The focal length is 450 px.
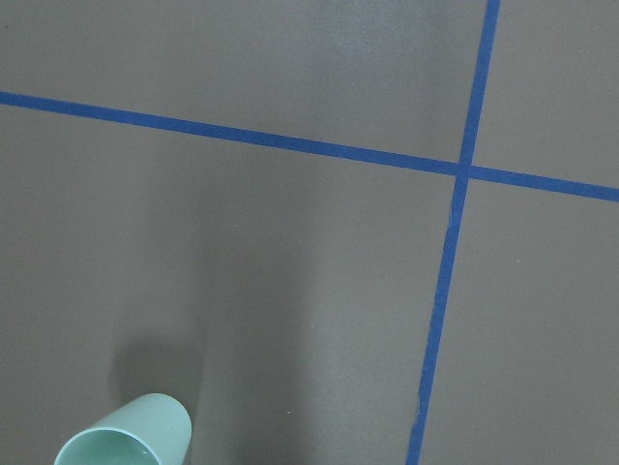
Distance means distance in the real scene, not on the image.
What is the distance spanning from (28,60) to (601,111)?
0.456 meters

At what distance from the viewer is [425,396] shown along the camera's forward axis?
357 mm

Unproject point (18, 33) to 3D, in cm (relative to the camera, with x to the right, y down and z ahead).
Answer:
(-23.7, -16.1, 36.2)

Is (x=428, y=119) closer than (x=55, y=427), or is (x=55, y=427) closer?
(x=428, y=119)

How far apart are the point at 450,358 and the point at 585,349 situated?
106 mm

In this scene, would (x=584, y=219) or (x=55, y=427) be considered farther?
(x=55, y=427)

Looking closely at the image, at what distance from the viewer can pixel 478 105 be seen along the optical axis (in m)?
0.346

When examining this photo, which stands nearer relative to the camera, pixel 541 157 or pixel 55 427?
pixel 541 157

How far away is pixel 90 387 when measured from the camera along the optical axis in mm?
369

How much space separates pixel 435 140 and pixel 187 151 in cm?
19.7

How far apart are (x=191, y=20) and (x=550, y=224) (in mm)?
325

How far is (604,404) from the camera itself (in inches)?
13.79

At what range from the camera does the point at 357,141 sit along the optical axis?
352 millimetres

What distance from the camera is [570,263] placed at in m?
0.347

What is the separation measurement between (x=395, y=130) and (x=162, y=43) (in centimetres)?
19.8

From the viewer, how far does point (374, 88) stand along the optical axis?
1.147 ft

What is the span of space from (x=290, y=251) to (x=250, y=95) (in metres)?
0.128

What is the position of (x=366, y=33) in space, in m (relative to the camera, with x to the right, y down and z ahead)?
(0.044, -0.154, 0.348)

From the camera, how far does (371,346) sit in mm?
357

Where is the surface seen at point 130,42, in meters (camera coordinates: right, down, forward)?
(-0.144, -0.152, 0.358)

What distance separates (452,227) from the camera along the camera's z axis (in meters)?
0.351
